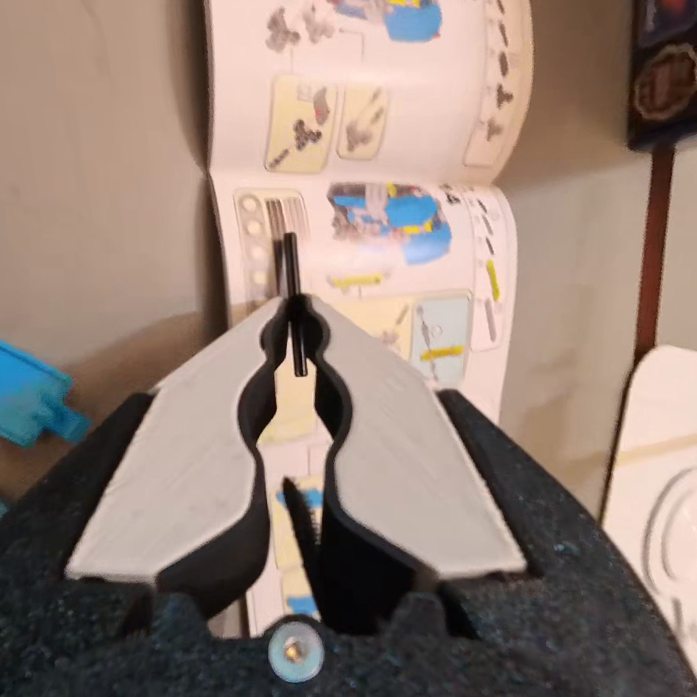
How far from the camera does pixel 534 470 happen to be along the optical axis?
8.2cm

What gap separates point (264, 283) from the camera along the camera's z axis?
6.20 inches

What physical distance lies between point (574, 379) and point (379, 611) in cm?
22.3

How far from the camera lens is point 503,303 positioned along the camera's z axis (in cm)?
21.2

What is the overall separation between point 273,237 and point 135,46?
7.1cm

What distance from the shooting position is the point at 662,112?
246mm

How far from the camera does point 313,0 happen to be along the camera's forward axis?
0.149 meters

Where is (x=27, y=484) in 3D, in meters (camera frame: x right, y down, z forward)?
(-0.100, 0.042, 0.137)

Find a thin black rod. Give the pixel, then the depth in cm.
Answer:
(293, 274), 15.4 cm

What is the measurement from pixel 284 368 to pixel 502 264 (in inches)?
4.14

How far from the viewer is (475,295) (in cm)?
20.3

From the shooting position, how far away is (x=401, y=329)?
0.189 m

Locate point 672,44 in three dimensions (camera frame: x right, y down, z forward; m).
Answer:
(0.149, -0.142, 0.238)

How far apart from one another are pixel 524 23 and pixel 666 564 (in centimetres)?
31.3

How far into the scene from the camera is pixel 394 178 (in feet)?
0.611
